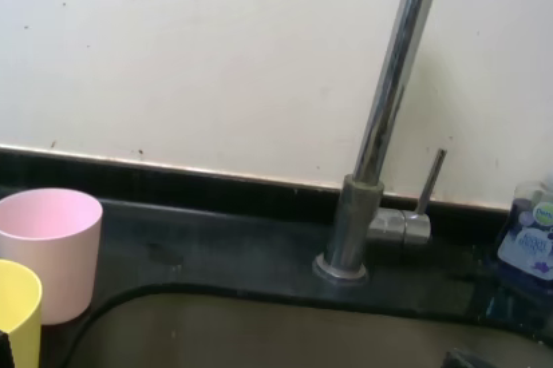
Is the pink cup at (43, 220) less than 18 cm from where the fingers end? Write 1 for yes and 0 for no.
0
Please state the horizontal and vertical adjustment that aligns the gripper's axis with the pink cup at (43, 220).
14.7 cm left; 9.7 cm down
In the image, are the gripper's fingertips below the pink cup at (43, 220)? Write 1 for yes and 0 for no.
1
